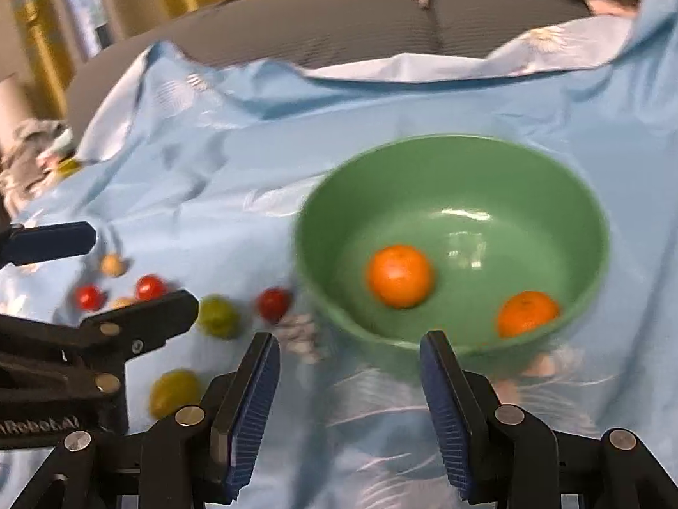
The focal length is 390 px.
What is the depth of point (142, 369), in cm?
28.3
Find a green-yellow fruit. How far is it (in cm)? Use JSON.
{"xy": [218, 316], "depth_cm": 28.1}
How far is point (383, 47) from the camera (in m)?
0.578
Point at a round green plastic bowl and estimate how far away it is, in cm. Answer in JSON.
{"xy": [501, 220], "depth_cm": 32.0}
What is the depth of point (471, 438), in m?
0.071
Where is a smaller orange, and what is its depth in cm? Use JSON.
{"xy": [526, 310], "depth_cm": 22.6}
